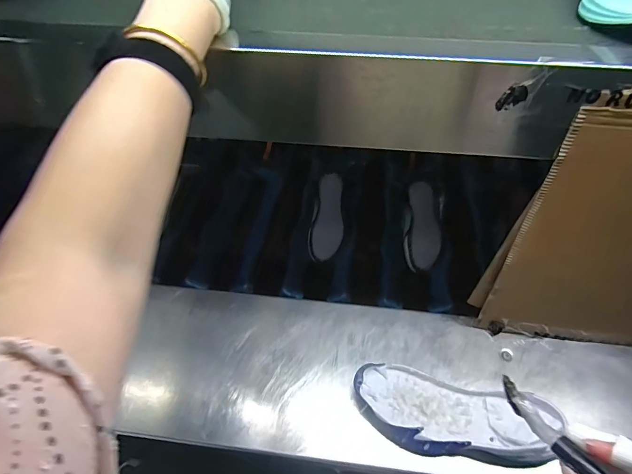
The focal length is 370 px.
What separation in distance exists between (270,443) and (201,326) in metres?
0.211

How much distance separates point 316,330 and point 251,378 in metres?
0.121

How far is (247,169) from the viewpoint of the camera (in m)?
0.930

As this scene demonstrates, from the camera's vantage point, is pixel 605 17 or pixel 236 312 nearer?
pixel 605 17

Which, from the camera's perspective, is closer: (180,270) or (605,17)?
(605,17)

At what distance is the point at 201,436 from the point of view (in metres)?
0.504

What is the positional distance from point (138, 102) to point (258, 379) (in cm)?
43.1

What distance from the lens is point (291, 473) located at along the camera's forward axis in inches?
24.56

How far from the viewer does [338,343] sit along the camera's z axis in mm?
576

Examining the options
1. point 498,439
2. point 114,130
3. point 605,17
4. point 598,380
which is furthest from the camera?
point 598,380

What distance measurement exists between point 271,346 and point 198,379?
0.115 metres

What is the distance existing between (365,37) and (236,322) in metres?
0.461

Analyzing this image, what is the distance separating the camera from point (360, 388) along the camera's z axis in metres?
0.503

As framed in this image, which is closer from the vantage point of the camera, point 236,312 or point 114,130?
point 114,130

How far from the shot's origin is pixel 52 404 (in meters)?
0.142

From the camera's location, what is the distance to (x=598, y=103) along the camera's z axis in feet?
0.994

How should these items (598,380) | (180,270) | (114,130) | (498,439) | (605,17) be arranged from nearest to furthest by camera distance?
(114,130)
(605,17)
(498,439)
(598,380)
(180,270)

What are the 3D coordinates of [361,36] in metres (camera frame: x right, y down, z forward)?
(0.045, -0.194, 0.351)

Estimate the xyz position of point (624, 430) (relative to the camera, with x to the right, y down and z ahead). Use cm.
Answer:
(41.8, 26.3, 47.4)

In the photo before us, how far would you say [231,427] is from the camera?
50.9cm

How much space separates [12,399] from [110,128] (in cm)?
14.7

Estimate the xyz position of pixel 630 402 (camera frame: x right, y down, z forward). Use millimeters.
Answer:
(447, 236, 497)

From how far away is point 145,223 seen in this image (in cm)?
22.6
